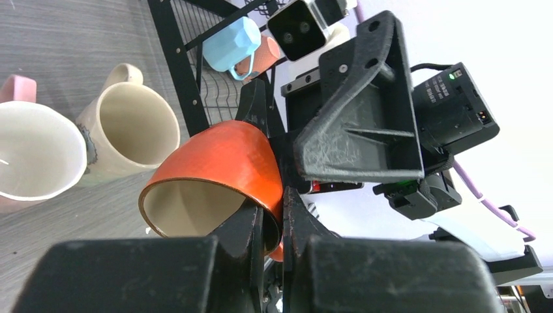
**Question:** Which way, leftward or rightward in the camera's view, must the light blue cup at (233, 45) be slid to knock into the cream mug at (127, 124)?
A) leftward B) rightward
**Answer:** A

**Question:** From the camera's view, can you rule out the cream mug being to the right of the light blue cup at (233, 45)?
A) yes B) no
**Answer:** A

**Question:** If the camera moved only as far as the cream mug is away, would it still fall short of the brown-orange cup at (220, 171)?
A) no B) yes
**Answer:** A

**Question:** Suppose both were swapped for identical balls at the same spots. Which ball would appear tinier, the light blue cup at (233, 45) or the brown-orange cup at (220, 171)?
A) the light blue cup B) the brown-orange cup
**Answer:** A

